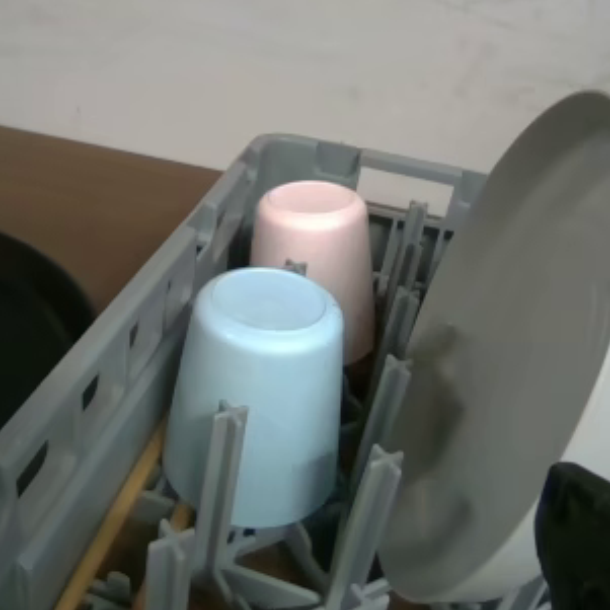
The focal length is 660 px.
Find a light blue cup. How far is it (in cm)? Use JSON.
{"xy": [264, 333], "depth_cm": 23.0}
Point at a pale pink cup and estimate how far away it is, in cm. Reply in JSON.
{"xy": [311, 219], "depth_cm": 32.4}
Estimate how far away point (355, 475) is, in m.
0.276
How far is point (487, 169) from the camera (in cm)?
57.7
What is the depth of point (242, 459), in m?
0.242
